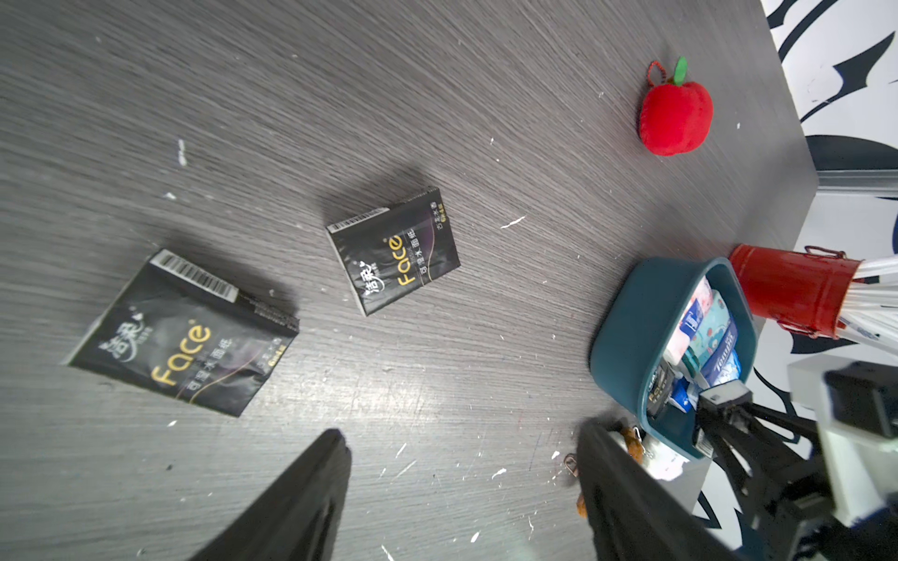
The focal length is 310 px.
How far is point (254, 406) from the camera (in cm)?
16.7
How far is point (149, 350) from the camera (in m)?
0.122
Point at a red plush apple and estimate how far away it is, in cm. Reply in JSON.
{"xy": [678, 108], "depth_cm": 25.5}
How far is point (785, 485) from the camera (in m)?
0.206
